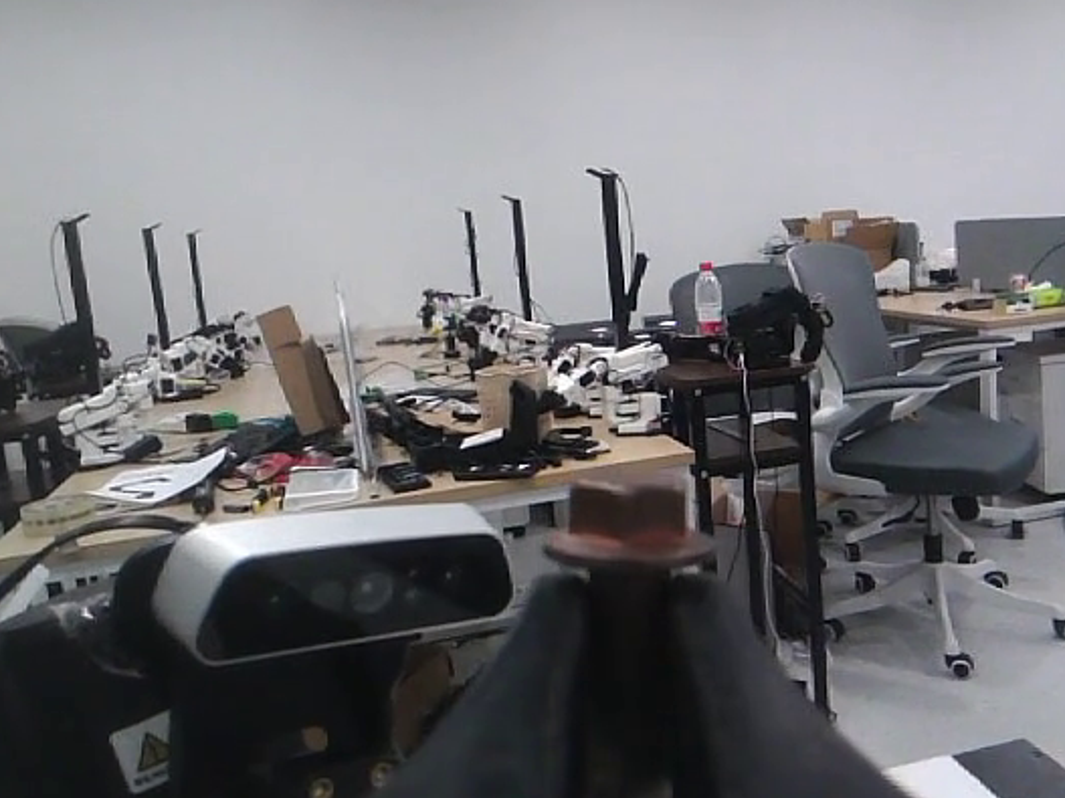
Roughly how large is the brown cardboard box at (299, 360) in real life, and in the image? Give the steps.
Physical size ~ 28.3 cm
Opposite edges: (279, 307), (325, 430)
Apparent size = sqrt((325 - 279)**2 + (430 - 307)**2) = 131 px
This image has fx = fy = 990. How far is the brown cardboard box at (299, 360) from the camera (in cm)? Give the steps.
Distance from the camera = focal length * physical size / apparent size = 990 * 28.3 / 131 = 213.9 cm
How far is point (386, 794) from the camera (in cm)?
7.4
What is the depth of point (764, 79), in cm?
435.5
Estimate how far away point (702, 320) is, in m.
2.243
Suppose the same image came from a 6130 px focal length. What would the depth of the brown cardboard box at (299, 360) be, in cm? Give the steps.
Distance from the camera = focal length * physical size / apparent size = 6130 * 28.3 / 131 = 1324.3 cm
